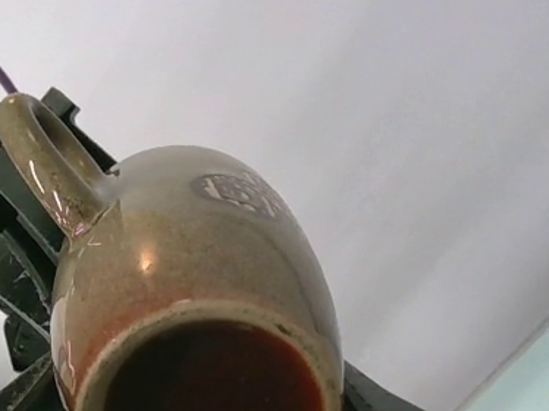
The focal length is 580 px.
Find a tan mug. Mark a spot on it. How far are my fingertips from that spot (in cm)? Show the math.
Where the fingertips would meet: at (192, 352), depth: about 14.9 cm
Tan mug: at (195, 341), depth: about 8.7 cm
Forward = object depth - fingertip depth = 8.7 - 14.9 = -6.2 cm
Right of the fingertips: about 0.1 cm
Down from the fingertips: about -0.9 cm
Total distance = sqrt(forward^2 + right^2 + down^2) = sqrt((-6.2)^2 + 0.1^2 + (-0.9)^2) = 6.3 cm
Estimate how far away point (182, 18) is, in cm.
66.1
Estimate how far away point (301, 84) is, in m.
0.69
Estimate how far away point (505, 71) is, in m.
0.68
